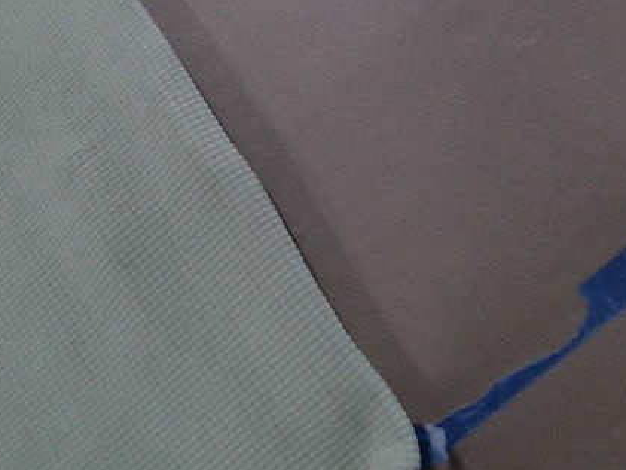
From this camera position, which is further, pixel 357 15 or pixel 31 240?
pixel 31 240

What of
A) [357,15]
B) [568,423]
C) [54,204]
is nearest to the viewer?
[568,423]

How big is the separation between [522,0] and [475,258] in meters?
0.065

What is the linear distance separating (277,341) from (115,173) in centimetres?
6.8

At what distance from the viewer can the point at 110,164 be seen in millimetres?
195

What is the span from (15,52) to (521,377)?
0.561 ft

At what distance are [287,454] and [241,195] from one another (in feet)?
0.213

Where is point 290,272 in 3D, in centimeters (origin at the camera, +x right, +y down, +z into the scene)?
(-0.6, 0.9, 17.3)

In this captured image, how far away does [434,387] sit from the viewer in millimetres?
163

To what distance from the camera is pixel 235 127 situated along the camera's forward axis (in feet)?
0.610

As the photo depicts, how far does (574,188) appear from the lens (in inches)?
6.22

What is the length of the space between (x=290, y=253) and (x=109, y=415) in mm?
64

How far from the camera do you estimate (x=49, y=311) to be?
7.59 inches

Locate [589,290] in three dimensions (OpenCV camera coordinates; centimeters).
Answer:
(6.3, 1.3, 15.5)

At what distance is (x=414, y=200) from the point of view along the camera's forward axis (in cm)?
16.9

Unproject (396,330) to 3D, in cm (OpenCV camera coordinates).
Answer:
(2.0, 2.3, 16.7)

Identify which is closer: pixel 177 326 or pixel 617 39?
pixel 617 39

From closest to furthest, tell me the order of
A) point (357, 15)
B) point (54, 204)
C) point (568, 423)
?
point (568, 423) < point (357, 15) < point (54, 204)

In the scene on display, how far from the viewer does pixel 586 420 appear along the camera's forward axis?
6.03 inches

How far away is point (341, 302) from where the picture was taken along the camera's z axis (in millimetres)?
172

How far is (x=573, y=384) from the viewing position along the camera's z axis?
6.08 inches

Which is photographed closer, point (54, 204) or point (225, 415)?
point (225, 415)
